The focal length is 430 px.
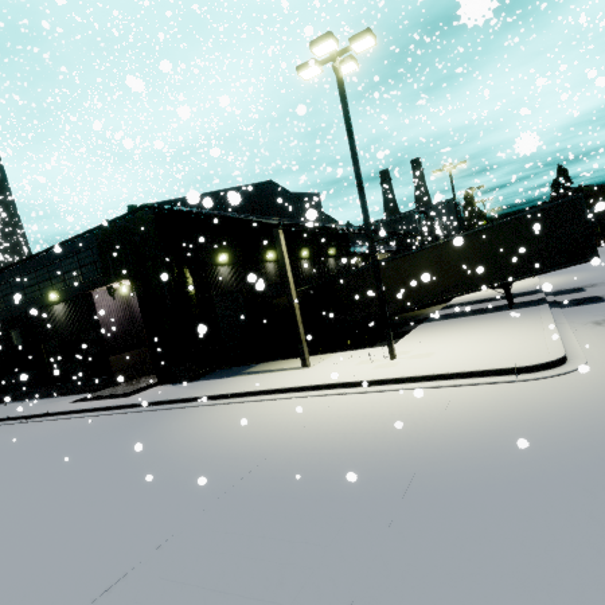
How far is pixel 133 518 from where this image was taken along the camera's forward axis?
6.62 m

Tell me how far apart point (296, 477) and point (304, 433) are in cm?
268

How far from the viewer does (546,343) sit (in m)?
12.4

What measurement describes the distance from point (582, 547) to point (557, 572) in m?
0.50

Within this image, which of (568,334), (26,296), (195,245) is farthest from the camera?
(26,296)

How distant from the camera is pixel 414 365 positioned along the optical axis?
13.0 metres

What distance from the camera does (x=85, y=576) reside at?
515 centimetres

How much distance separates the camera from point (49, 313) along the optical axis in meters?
22.6

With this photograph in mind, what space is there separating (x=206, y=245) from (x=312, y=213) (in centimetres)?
1590

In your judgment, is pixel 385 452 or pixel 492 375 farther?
pixel 492 375

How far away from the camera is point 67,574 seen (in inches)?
206

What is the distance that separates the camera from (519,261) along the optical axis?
20.3 m

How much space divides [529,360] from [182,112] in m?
9.51

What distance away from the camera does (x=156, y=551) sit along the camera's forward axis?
548 cm

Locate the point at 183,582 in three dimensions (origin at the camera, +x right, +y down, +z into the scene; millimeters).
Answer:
(-1426, 3362, 4720)

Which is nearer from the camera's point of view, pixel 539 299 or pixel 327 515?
pixel 327 515

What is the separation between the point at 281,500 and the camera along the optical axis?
6.39 metres

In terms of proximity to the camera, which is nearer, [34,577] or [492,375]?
[34,577]

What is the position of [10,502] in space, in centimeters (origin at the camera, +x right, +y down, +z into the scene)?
(-638, 436, 842)

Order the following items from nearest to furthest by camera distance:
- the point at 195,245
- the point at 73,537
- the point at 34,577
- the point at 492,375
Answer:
the point at 34,577 < the point at 73,537 < the point at 492,375 < the point at 195,245

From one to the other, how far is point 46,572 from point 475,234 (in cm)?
2036

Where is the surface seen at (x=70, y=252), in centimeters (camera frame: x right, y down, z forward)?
(-1181, -249, 2114)

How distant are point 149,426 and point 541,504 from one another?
429 inches
